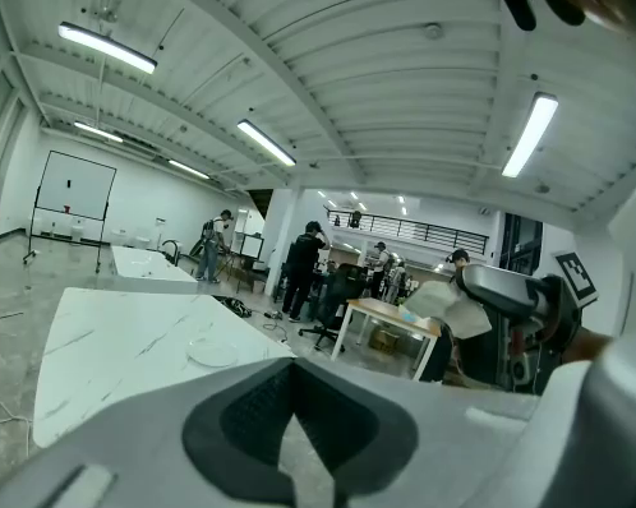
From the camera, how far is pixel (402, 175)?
327.3 cm
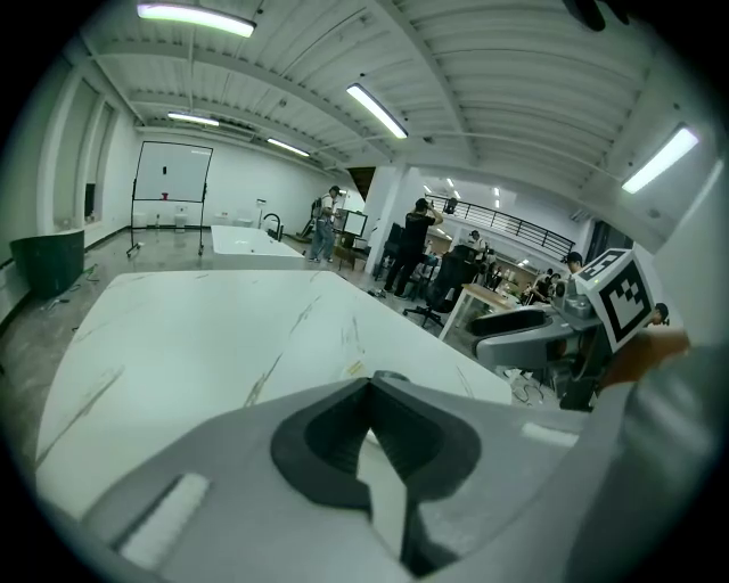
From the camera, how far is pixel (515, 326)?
18.6 cm
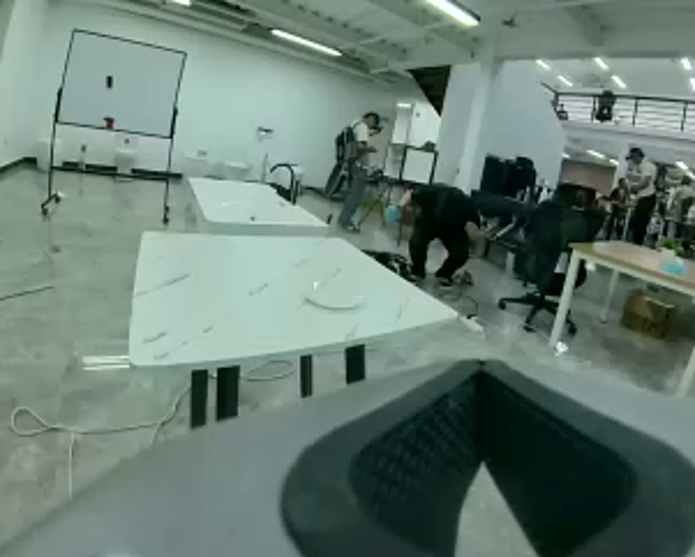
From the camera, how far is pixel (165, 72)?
335.1 cm
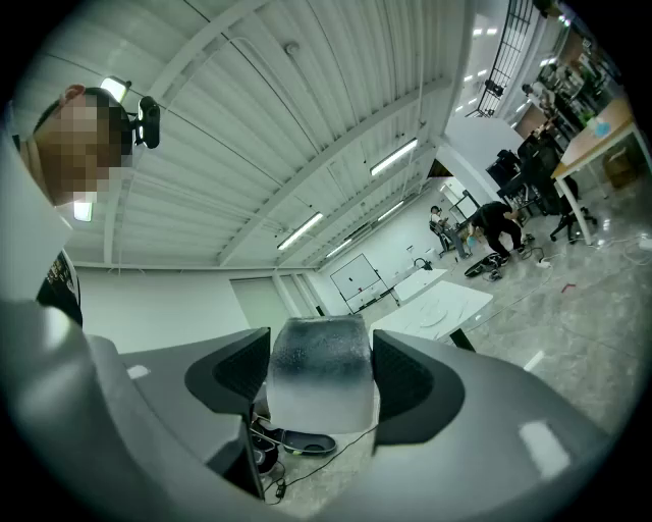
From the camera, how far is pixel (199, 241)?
211.0 cm
